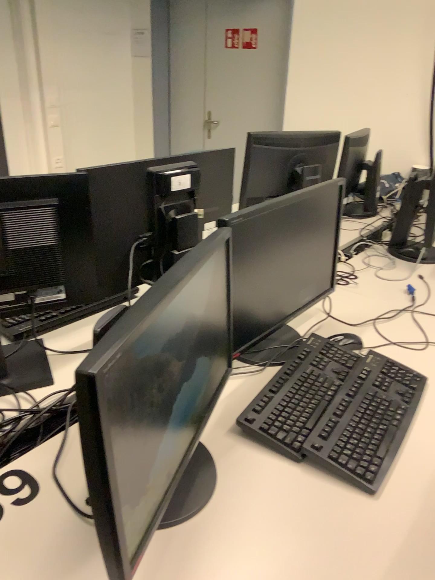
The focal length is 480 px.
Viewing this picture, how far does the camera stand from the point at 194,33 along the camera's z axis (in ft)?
13.1

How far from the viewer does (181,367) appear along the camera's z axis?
0.83 m

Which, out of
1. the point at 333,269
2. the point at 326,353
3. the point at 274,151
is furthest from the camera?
the point at 274,151

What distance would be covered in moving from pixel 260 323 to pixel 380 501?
495 mm

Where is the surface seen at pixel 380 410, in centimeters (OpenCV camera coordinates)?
(38, 29, 112)

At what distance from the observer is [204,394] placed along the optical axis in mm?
979

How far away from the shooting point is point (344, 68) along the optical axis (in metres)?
3.13

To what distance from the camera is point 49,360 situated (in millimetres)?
1299

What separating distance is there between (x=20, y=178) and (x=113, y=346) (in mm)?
729

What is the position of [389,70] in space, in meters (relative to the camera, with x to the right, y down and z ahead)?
(1.06, -1.31, 2.96)

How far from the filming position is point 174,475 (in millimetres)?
839

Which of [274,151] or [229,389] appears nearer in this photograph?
[229,389]

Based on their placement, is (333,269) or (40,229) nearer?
(40,229)

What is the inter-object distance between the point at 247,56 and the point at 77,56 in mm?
1375

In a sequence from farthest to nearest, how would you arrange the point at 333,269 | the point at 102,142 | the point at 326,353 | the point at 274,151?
the point at 102,142 > the point at 274,151 > the point at 333,269 > the point at 326,353

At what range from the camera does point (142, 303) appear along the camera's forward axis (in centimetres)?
66

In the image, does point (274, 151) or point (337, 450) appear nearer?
point (337, 450)

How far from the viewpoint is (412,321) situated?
158 cm

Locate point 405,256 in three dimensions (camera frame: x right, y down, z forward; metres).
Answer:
(0.82, -0.12, 2.10)

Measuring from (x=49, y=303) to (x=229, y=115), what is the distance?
10.3ft

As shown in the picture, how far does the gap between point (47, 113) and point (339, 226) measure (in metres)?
2.58

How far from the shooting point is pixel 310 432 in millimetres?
1034

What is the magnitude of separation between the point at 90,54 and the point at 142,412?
4.01 m
